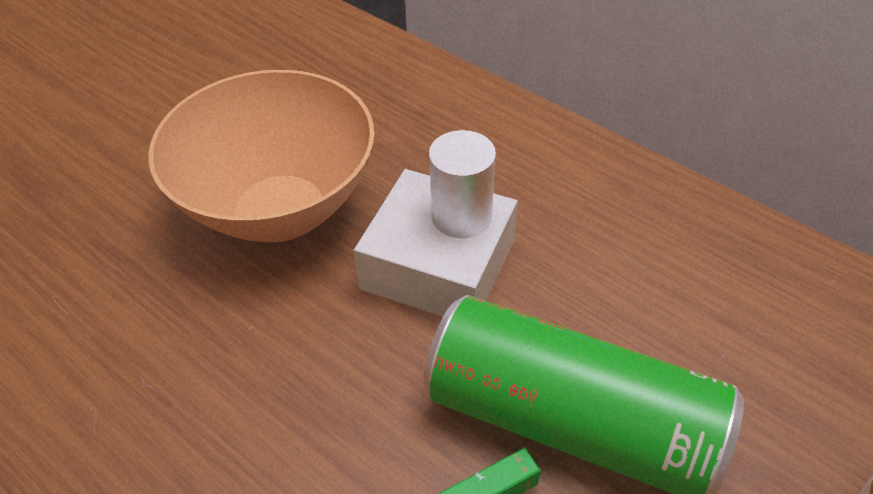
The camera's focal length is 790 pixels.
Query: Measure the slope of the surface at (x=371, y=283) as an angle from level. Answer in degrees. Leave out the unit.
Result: 90
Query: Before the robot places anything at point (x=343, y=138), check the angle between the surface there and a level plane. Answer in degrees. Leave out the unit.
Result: 58
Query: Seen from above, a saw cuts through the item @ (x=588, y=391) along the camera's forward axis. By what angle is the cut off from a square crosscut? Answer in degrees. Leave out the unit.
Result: 24
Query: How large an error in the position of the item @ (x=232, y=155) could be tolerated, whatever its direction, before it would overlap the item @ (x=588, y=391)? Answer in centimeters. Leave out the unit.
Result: 8.5
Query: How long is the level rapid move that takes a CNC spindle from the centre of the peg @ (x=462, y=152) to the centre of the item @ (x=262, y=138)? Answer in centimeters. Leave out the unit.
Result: 11.5
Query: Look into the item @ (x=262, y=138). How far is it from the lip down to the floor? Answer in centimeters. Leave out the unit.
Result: 5.4
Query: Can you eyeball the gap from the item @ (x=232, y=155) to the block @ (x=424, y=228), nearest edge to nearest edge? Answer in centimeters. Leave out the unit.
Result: 1.7
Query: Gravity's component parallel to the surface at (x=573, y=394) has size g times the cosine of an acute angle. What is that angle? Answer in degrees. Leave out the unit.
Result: 57
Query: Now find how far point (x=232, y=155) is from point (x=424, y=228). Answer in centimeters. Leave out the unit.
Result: 14.0
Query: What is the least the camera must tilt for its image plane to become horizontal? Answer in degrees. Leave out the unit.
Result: 41
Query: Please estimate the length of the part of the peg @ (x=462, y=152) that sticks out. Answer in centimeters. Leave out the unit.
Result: 4.6
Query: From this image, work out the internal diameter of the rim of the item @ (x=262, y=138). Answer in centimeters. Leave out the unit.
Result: 11.7
